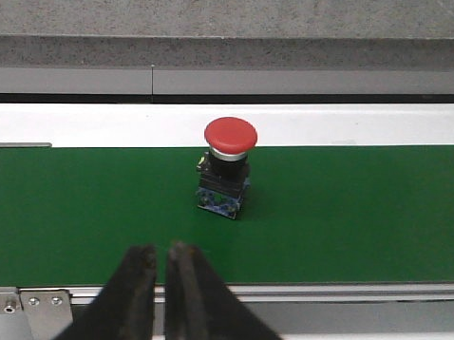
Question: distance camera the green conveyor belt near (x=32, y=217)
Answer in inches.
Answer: 13.9

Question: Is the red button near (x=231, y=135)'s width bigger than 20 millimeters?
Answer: yes

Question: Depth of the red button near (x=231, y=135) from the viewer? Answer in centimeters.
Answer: 34.1

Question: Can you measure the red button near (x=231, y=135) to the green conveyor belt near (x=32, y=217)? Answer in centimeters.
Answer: 16.2

